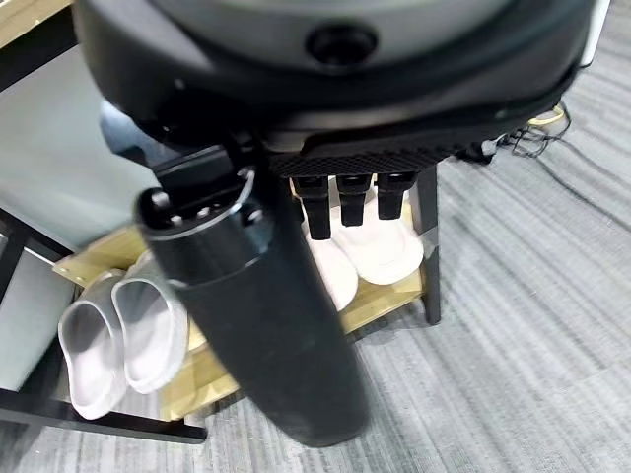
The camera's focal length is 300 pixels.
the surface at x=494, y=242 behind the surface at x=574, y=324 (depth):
11.9 centimeters
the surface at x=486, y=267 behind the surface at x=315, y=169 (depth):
56.6 centimeters
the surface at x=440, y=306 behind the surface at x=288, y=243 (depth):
49.9 centimeters
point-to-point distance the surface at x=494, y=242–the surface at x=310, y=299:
70.8 centimeters
